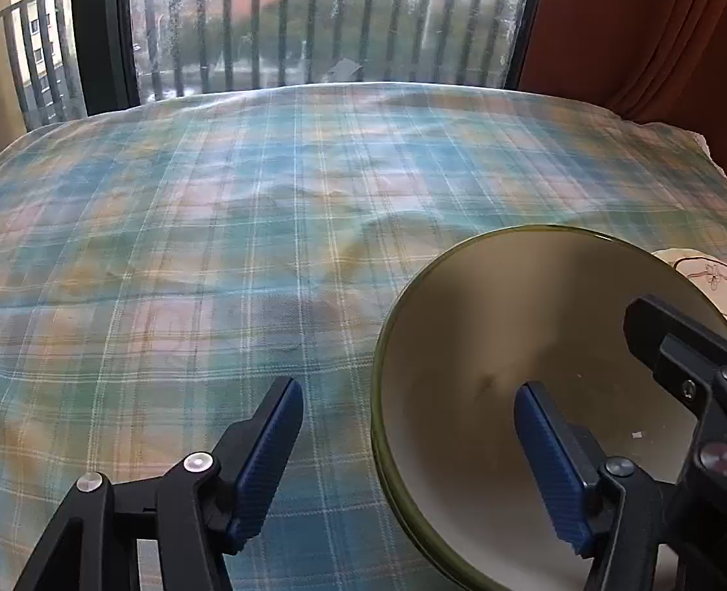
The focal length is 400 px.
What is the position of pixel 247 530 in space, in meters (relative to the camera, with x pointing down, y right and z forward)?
(0.048, -0.025, 0.069)

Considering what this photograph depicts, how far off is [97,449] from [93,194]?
241mm

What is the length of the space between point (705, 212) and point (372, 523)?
20.77 inches

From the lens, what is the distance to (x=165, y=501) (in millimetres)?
63

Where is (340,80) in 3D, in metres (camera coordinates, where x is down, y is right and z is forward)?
(-0.375, -0.048, 0.628)

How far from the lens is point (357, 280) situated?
24.8 cm

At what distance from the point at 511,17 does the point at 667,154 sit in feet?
1.190

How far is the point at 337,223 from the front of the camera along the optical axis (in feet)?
0.931

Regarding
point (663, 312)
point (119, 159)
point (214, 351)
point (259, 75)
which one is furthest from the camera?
point (259, 75)

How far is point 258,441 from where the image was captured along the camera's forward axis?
0.085 metres

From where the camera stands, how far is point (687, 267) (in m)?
0.208

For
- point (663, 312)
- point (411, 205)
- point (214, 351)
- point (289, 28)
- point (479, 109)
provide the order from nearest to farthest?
point (663, 312), point (214, 351), point (411, 205), point (479, 109), point (289, 28)

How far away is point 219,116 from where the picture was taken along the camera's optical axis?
0.397 m

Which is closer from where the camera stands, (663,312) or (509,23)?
(663,312)

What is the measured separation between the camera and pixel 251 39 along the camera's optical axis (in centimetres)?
54.7

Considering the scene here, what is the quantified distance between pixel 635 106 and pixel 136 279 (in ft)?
2.341

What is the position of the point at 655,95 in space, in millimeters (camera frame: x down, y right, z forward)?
(-330, 473, 464)

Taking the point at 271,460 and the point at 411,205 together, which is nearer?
the point at 271,460

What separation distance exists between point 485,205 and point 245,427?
280 millimetres

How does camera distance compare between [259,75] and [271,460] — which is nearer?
[271,460]

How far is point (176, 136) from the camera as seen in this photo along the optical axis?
1.201 feet

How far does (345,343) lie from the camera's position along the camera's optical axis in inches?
8.51

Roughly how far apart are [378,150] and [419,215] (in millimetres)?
106
